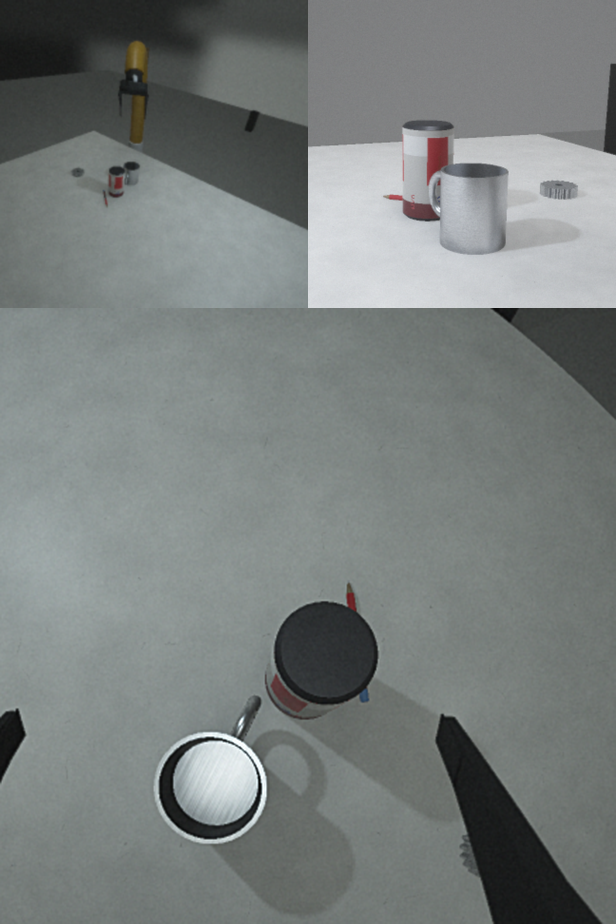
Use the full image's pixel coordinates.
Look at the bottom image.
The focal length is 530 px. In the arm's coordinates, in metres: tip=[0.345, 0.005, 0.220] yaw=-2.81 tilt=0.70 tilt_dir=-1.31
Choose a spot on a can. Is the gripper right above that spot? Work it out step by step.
Can: pixel (320, 659)
Where the gripper would land, going straight down: (234, 752)
Error right in the picture: about 0.053 m
Error up in the picture: about 0.055 m
Picture right, in the arm's axes = (cos(yaw), sin(yaw)) = (cos(-2.81), sin(-2.81)) = (-0.946, -0.326)
Picture up, in the arm's axes = (-sin(yaw), cos(yaw)) = (0.326, -0.946)
Move = error right * picture right + error up * picture up = 0.053 * (-0.946, -0.326) + 0.055 * (0.326, -0.946) = (-0.032, -0.069) m
Target = tip + move = (0.345, 0.005) + (-0.032, -0.069) = (0.313, -0.064) m
Length of the move = sqrt((-0.032)^2 + (-0.069)^2) = 0.076 m
Lined up (within 0.02 m)? 0.076 >= 0.02, so no
